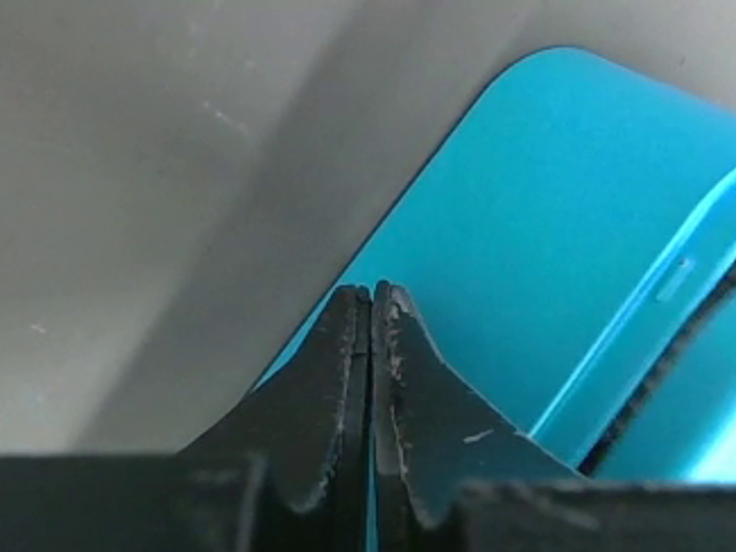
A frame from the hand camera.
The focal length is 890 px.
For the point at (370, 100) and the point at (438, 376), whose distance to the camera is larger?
The point at (370, 100), by depth.
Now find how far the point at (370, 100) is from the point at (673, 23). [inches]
Around 2.9 in.
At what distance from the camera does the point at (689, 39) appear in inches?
Looks like 7.4 in.
